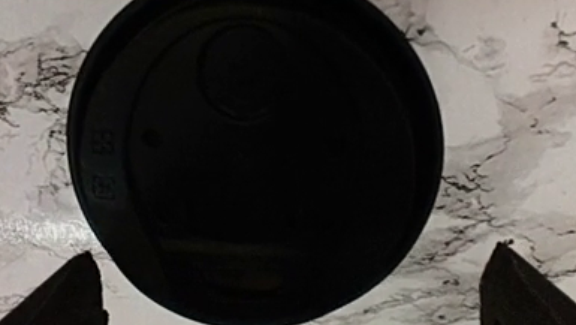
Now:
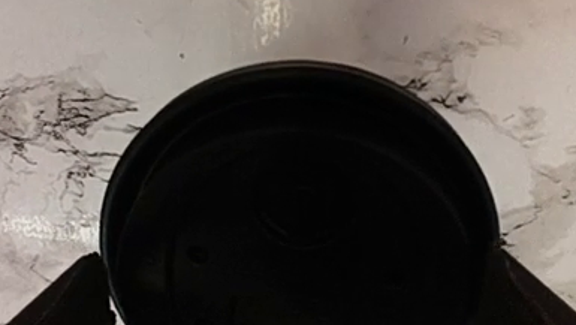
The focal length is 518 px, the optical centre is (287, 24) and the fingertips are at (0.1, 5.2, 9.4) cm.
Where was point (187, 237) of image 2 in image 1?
[141, 123]
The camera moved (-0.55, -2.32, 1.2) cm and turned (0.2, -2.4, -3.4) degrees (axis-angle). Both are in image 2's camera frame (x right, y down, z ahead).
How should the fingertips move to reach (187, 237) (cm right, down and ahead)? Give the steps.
Same point in image 1: (141, 123)
Lens distortion: too large to triangulate
Depth by eye ≈ 9.4 cm
Right of the camera ≈ -1.9 cm
Down from the camera ≈ 4.2 cm
Offset = (right, down, depth) − fingertips = (-1.9, 4.2, 9.4) − (0.1, 5.2, 9.4) = (-2.0, -1.0, 0.0) cm
Would the fingertips close on that exact spot? maybe
